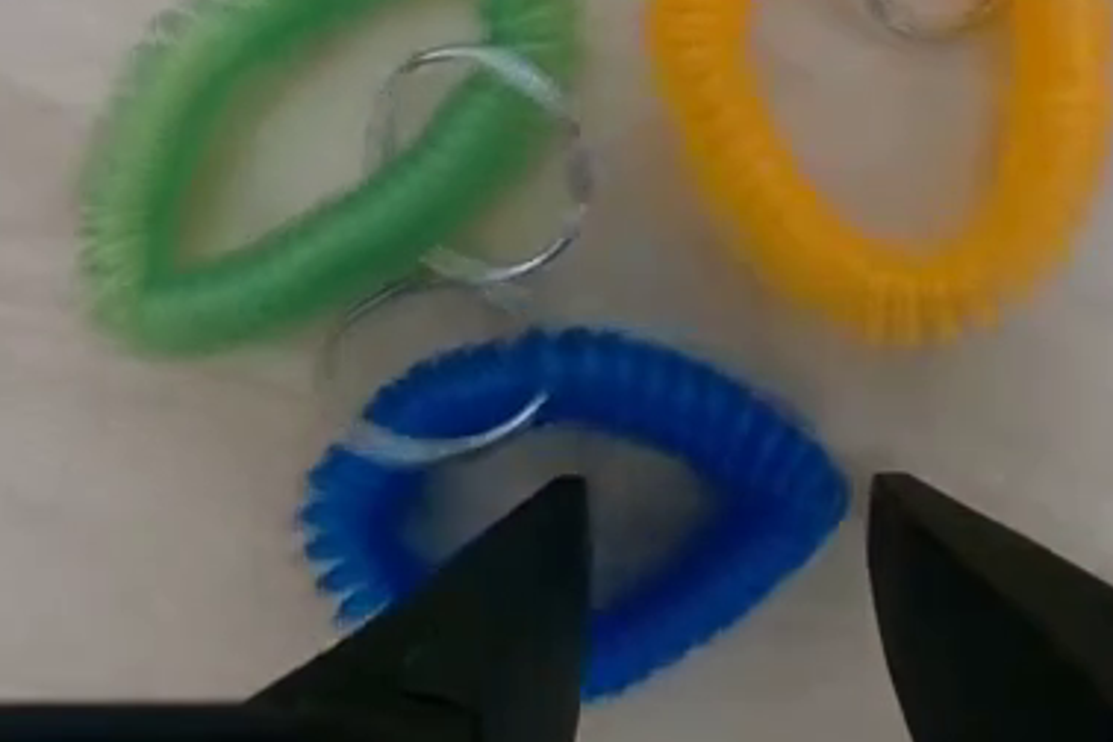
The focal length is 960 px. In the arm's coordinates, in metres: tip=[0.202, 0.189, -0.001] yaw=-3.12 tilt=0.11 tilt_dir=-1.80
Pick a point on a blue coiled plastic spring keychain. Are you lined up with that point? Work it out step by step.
Blue coiled plastic spring keychain: at (610, 384)
Where the gripper would land: (723, 512)
Error right in the image ≈ -0.013 m
Error up in the image ≈ 0.016 m
Image right, in the arm's axes = (cos(yaw), sin(yaw)) = (cos(-3.12), sin(-3.12)) = (-1.000, -0.022)
Image up, in the arm's axes = (-sin(yaw), cos(yaw)) = (0.022, -1.000)
Move = error right × image right + error up × image up = -0.013 × (-1.000, -0.022) + 0.016 × (0.022, -1.000) = (0.013, -0.016) m
Target = tip + move = (0.202, 0.189) + (0.013, -0.016) = (0.215, 0.173) m
Distance to move = √(0.013² + (-0.016)²) = 0.021 m
Lined up (within 0.02 m)? 0.021 ≥ 0.02, so no
